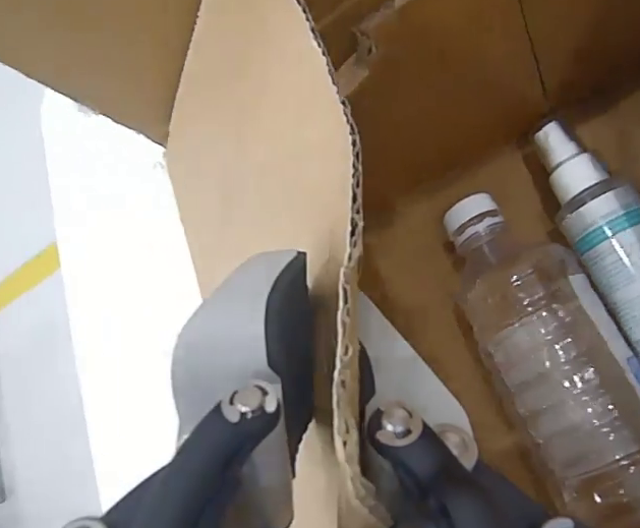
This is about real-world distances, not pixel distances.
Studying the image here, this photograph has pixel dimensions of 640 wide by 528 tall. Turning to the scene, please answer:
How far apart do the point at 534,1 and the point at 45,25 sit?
183 mm

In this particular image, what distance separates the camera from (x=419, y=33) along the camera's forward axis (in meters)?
0.20

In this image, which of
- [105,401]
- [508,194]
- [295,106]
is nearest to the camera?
[295,106]

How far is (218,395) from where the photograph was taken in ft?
0.33

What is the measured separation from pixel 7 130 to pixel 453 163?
1.93m

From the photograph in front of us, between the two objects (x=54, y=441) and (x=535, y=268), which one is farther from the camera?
(x=54, y=441)

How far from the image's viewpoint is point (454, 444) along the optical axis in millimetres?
87

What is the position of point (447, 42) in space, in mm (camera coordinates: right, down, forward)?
(53, -93, 208)

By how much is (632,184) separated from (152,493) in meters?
0.28

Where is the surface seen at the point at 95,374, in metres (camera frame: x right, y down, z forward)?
(-0.209, 0.103, 0.447)

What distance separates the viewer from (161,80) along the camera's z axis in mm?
199

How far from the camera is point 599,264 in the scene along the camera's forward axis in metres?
0.25

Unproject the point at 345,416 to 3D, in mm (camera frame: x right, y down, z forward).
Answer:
(5, 30, 93)

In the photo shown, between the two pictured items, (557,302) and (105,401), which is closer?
(557,302)

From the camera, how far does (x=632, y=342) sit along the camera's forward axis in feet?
0.80

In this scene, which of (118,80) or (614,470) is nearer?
(118,80)

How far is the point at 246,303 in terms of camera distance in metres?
0.11

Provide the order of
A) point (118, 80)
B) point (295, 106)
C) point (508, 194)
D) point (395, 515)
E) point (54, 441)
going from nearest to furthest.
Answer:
1. point (395, 515)
2. point (295, 106)
3. point (118, 80)
4. point (508, 194)
5. point (54, 441)

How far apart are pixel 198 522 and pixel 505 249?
0.823 ft

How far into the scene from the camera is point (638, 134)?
0.846 ft

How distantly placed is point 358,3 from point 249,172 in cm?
8.1

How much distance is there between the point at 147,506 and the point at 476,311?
9.45 inches

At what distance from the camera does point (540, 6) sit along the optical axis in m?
0.20
